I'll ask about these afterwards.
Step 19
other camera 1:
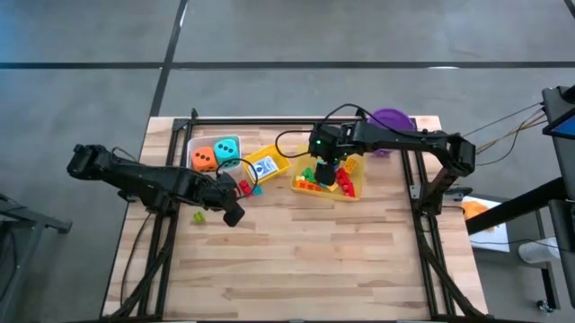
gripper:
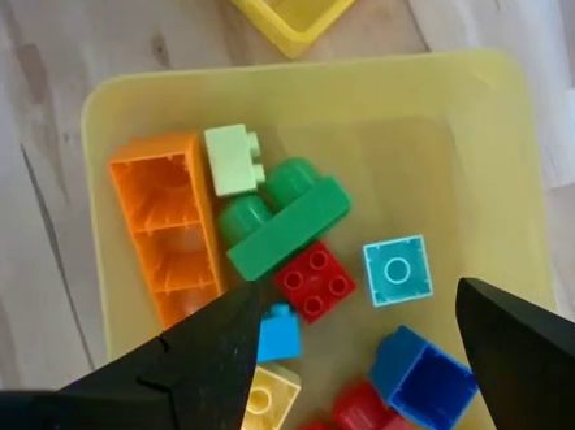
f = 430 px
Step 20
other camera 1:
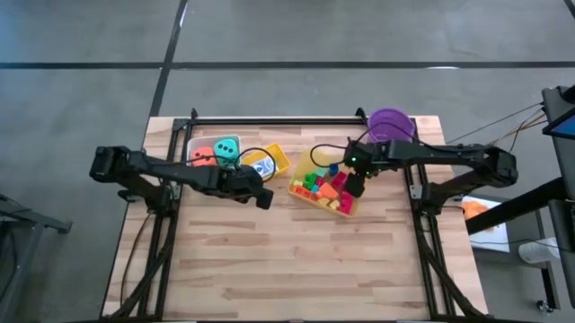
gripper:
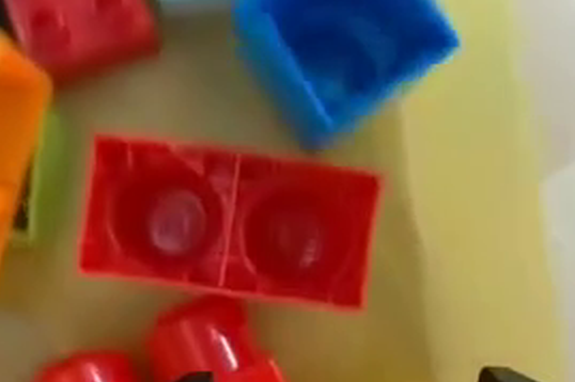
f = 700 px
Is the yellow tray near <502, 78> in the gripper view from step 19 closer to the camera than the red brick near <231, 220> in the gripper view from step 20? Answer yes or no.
no
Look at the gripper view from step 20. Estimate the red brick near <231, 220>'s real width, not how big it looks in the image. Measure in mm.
31mm
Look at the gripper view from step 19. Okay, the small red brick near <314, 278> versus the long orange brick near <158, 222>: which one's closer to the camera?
the long orange brick
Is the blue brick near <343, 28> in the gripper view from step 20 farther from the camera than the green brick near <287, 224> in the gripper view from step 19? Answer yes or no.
no
